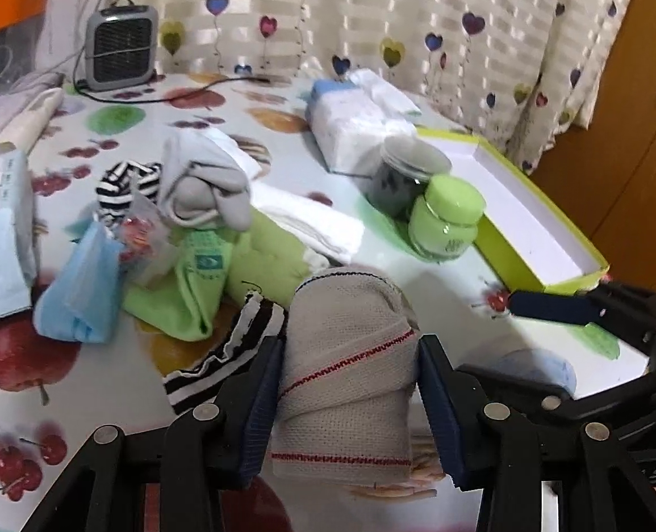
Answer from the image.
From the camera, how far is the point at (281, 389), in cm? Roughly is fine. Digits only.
11
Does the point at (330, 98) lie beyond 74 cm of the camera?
No
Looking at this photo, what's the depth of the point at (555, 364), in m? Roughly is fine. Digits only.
0.24
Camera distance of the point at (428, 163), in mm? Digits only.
300
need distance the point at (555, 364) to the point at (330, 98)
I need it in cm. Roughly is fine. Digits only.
35
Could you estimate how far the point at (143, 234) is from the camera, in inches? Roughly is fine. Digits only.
8
